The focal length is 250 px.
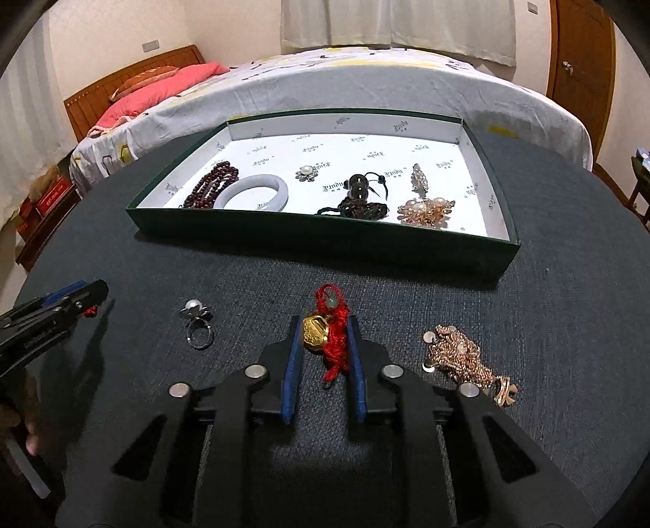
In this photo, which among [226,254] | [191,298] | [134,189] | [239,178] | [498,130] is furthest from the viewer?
[498,130]

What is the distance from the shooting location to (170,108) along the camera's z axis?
1.706ft

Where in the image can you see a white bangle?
(254, 191)

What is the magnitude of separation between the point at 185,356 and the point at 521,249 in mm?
245

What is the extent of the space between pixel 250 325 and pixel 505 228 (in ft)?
0.55

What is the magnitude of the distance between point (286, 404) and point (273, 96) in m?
0.56

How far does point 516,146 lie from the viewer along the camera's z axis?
286 millimetres

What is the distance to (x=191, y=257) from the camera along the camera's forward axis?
0.18 meters

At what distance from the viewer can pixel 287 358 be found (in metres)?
0.09

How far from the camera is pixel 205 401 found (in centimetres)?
6.2

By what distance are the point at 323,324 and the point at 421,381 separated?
63 mm

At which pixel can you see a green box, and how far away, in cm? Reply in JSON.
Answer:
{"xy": [325, 244], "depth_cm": 15.1}

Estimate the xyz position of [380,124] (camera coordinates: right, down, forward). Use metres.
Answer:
(0.068, -0.167, 0.268)

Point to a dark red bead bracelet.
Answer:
(211, 185)

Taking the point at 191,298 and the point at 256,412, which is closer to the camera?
the point at 256,412

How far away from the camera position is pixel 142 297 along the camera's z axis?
0.528ft

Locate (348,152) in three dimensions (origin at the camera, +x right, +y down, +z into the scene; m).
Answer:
(0.025, -0.119, 0.254)

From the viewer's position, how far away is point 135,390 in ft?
0.37

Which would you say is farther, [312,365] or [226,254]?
[226,254]

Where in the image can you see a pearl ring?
(198,325)

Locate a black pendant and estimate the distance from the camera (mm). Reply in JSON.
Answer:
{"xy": [360, 195], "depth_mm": 185}

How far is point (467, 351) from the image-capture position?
0.10 meters

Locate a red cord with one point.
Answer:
(315, 331)
